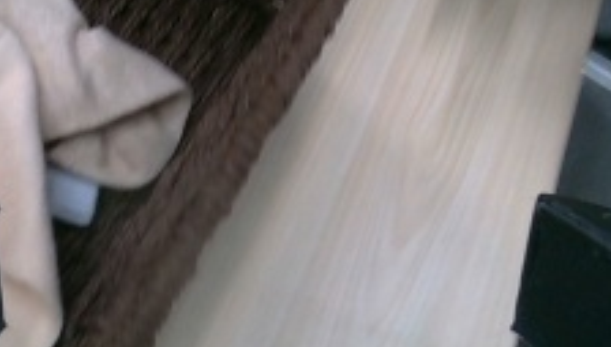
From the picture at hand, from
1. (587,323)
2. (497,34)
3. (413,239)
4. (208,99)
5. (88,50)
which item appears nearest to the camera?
(587,323)

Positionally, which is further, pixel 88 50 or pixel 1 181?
pixel 88 50

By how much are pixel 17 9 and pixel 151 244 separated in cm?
12.1

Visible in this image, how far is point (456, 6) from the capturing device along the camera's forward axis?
34.9 centimetres

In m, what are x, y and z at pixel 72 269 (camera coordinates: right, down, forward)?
(-0.088, 0.036, 0.213)

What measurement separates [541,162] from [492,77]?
2.04 inches

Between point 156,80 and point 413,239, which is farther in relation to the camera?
point 413,239

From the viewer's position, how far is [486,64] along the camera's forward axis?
1.132 ft

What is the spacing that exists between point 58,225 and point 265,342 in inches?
3.78

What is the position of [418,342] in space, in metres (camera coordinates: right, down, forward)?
(0.048, 0.075, 0.273)

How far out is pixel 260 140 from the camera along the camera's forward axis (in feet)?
0.467

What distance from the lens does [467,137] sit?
32.3 cm

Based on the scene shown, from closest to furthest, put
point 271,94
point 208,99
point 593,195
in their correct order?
point 271,94 < point 208,99 < point 593,195

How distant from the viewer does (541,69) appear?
0.361 metres

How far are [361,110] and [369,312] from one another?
9.7 centimetres

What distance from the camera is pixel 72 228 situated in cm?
21.7

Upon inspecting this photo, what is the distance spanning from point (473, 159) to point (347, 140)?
0.233 feet

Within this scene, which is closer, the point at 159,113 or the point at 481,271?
the point at 159,113

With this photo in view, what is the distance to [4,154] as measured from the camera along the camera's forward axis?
0.584 feet

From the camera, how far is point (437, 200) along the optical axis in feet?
0.990

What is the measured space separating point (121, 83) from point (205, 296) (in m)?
0.091

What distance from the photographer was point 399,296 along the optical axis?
276mm

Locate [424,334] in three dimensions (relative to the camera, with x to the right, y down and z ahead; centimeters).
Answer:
(5.1, 7.2, 27.6)
